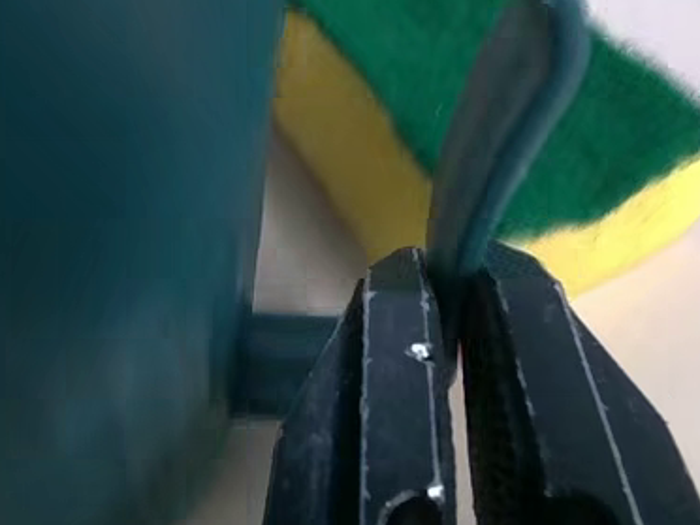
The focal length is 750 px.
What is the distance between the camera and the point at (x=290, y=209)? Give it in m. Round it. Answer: Maybe 0.16 m.
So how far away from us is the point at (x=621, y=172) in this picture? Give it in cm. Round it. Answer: Maybe 14 cm.
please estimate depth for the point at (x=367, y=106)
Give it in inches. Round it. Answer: 5 in, roughly.
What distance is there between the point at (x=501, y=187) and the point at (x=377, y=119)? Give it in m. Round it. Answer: Somewhere around 0.06 m.
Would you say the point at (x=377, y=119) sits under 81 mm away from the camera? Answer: no
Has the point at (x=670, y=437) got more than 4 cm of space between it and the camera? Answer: yes
